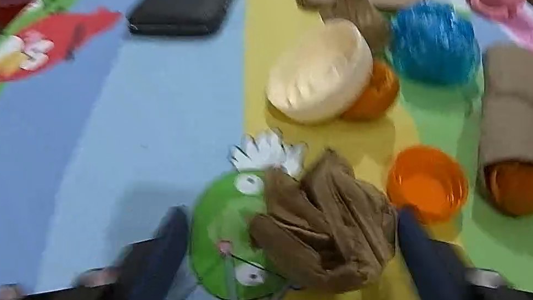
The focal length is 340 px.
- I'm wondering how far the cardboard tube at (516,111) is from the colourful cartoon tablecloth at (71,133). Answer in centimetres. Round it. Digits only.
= 25
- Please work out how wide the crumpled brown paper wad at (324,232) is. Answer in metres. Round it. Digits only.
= 0.04
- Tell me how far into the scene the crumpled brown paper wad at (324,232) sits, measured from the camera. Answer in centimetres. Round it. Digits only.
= 10
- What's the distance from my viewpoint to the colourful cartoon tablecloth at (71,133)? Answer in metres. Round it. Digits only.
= 0.17
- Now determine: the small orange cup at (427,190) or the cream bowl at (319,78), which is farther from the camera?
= cream bowl
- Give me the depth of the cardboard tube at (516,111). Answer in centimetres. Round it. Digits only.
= 16
